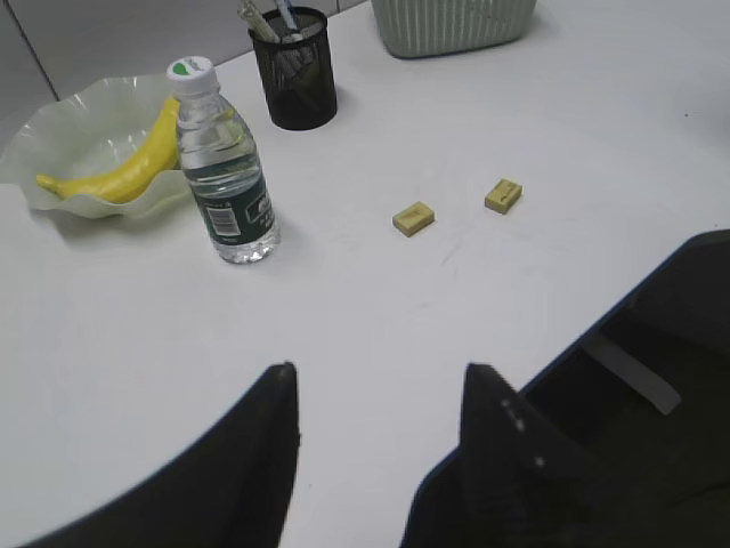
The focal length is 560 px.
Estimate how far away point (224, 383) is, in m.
0.408
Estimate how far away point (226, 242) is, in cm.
46.5
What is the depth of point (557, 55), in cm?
67.9
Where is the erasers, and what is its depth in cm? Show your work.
Position in the image: (414, 217)
Opposite edges: (397, 229), (430, 208)
Apparent size = sqrt((430 - 397)^2 + (229 - 208)^2) = 39 px
Actual size ≈ 3.5 cm
Depth = focal length * actual size / apparent size = 560 * 3.5 / 39 = 50.3 cm
